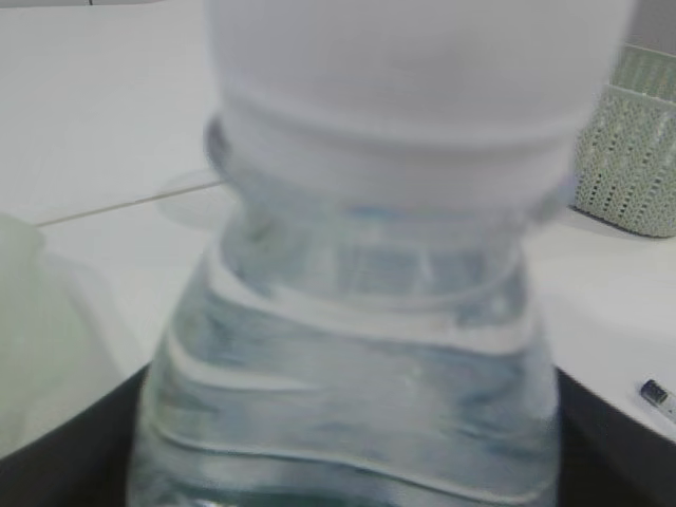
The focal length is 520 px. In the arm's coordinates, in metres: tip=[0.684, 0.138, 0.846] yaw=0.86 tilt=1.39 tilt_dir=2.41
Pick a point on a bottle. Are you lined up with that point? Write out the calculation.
Bottle: at (399, 345)
Going straight down, the gripper lands: below the picture
Gap right in the picture ≈ 0.036 m
Gap up in the picture ≈ 0.096 m
Picture right, in the arm's axes = (cos(yaw), sin(yaw)) = (cos(0.86), sin(0.86)) = (0.652, 0.758)
Picture up, in the arm's axes = (-sin(yaw), cos(yaw)) = (-0.758, 0.652)
Move = gap right * picture right + gap up * picture up = 0.036 * (0.652, 0.758) + 0.096 * (-0.758, 0.652) = (-0.049, 0.090) m
Target = tip + move = (0.684, 0.138) + (-0.049, 0.090) = (0.635, 0.228) m
Length of the move = sqrt((-0.049)^2 + 0.090^2) = 0.102 m
Lined up (within 0.02 m)? 0.102 >= 0.02, so no
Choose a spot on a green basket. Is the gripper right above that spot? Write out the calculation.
Green basket: at (625, 161)
Going straight down, the gripper lands: below the picture
Gap right in the picture ≈ 0.187 m
Gap up in the picture ≈ 0.230 m
Picture right, in the arm's axes = (cos(yaw), sin(yaw)) = (cos(0.86), sin(0.86)) = (0.652, 0.758)
Picture up, in the arm's axes = (-sin(yaw), cos(yaw)) = (-0.758, 0.652)
Move = gap right * picture right + gap up * picture up = 0.187 * (0.652, 0.758) + 0.230 * (-0.758, 0.652) = (-0.052, 0.292) m
Target = tip + move = (0.684, 0.138) + (-0.052, 0.292) = (0.632, 0.430) m
Length of the move = sqrt((-0.052)^2 + 0.292^2) = 0.297 m
Lined up (within 0.02 m)? 0.297 >= 0.02, so no
